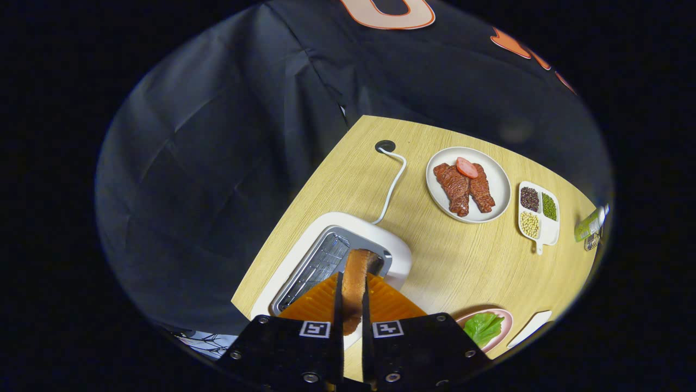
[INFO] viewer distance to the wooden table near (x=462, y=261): 26.7 cm
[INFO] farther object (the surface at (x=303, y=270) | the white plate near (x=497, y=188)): The white plate near (x=497, y=188)
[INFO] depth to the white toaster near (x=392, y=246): 16.0 cm
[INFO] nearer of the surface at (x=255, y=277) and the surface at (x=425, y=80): The surface at (x=255, y=277)
